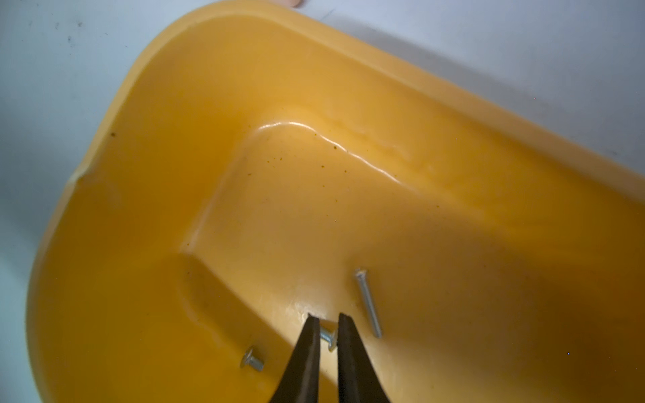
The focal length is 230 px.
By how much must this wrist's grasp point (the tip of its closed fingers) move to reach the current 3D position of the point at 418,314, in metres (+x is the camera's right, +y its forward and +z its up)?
(0.049, 0.023, -0.005)

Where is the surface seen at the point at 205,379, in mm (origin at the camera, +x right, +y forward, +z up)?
(-62, 118, -88)

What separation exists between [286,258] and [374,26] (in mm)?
140

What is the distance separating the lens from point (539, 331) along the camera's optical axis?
10.7 centimetres

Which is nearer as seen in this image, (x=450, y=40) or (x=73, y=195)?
(x=73, y=195)

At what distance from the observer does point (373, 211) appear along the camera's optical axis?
0.126 m

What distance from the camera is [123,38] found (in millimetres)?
175

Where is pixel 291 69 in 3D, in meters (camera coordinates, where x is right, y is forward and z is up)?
(-0.014, 0.099, 0.054)

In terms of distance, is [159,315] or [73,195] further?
[159,315]

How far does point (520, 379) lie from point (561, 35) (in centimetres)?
16.1

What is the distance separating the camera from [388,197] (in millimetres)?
125

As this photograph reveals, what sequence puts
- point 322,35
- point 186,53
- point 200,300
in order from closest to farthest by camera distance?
point 322,35 → point 186,53 → point 200,300

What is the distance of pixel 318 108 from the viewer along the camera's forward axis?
0.121m

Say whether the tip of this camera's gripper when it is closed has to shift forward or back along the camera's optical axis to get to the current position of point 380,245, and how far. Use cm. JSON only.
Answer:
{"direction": "forward", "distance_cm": 2.9}

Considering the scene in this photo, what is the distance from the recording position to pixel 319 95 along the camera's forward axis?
0.107 metres

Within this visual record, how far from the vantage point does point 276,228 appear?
13.7 cm

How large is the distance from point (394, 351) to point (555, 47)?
168mm

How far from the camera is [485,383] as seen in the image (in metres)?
0.110

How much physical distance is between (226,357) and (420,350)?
109 millimetres

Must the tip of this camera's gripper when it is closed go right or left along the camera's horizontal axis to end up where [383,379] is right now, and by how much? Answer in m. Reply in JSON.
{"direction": "right", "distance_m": 0.031}

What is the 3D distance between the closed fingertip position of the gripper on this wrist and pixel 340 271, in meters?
0.036

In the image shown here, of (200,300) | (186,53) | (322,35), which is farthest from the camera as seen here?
(200,300)

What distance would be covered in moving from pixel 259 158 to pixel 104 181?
0.241ft

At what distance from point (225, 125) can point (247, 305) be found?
10.2cm

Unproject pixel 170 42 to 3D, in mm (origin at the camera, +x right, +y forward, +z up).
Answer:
(-61, 90, 59)

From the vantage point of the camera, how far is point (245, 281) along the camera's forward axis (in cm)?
13.9

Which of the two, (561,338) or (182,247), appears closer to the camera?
(561,338)
